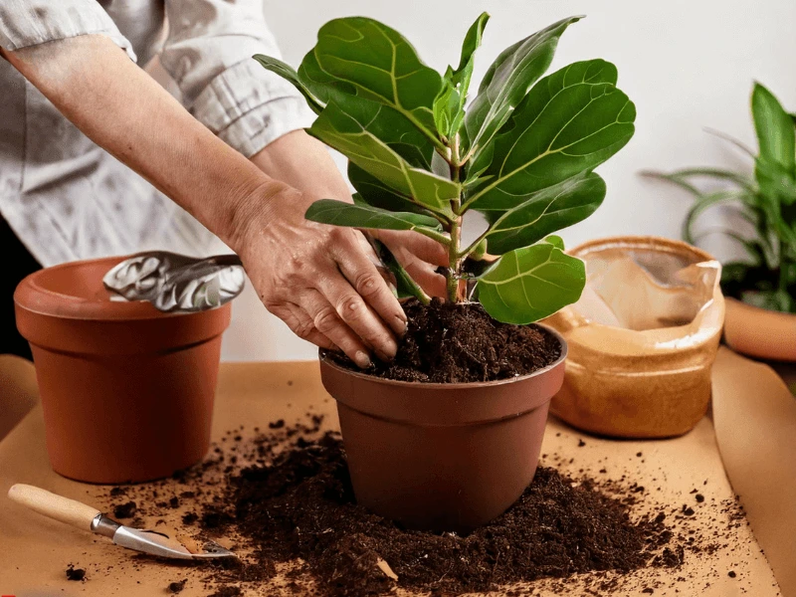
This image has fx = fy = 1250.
line length the terracotta pot located at (x=442, y=443) to the yellow ceramic pot located at (x=641, y=338) = 336 mm
farther of the garden knife located at (x=107, y=525) and the yellow ceramic pot located at (x=641, y=338) = The yellow ceramic pot
the pot rim located at (x=456, y=384) camera distance = 955 mm
the terracotta pot located at (x=442, y=443) distance from viewpoint = 977 mm
